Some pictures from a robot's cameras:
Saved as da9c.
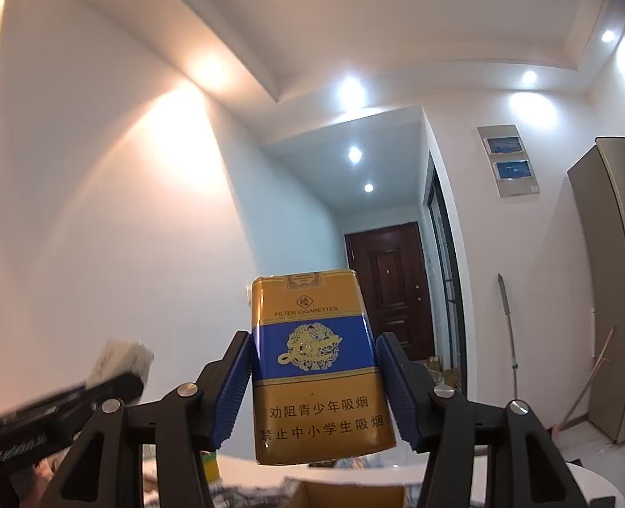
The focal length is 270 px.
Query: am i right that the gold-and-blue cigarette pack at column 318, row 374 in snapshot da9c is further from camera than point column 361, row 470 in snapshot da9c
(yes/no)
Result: no
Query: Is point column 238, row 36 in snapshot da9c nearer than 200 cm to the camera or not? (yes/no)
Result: yes
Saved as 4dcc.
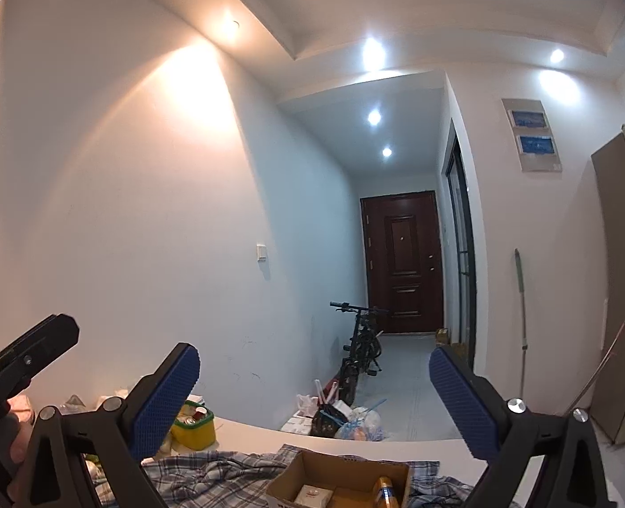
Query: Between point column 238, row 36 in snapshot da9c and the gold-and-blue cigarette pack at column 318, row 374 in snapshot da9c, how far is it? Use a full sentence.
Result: Measured in 3D, the distance from the gold-and-blue cigarette pack at column 318, row 374 in snapshot da9c to point column 238, row 36 in snapshot da9c is 169.9 cm.
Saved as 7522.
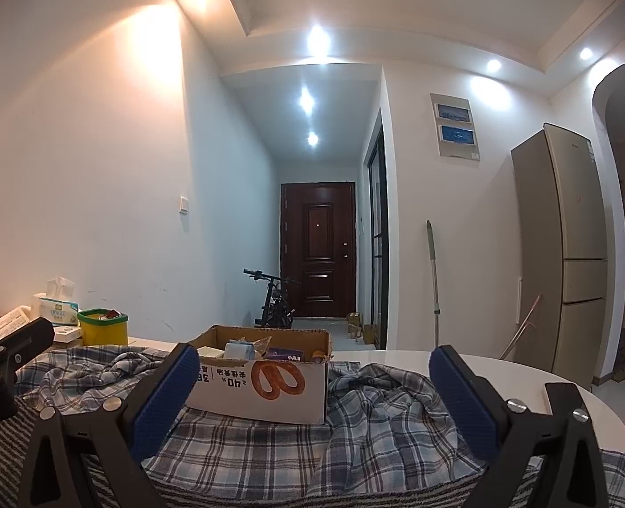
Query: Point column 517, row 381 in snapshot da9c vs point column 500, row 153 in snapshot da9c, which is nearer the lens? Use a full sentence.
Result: Looking at point column 517, row 381 in snapshot da9c and point column 500, row 153 in snapshot da9c, the camera sits closer to point column 517, row 381 in snapshot da9c.
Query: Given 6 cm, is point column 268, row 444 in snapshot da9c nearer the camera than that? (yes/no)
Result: no
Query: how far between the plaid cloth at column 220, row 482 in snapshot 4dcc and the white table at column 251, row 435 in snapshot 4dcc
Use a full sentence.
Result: distance from the plaid cloth at column 220, row 482 in snapshot 4dcc to the white table at column 251, row 435 in snapshot 4dcc is roughly 21.0 cm
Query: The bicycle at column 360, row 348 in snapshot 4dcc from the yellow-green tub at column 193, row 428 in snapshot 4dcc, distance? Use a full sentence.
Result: In the real scene, the bicycle at column 360, row 348 in snapshot 4dcc and the yellow-green tub at column 193, row 428 in snapshot 4dcc are separated by 204.5 cm, point to point.
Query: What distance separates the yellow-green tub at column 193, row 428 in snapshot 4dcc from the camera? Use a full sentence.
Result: The distance between the camera and the yellow-green tub at column 193, row 428 in snapshot 4dcc comes out to 50.6 cm.
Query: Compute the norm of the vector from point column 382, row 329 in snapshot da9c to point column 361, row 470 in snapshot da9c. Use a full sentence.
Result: Point column 382, row 329 in snapshot da9c and point column 361, row 470 in snapshot da9c are 372.5 cm apart.
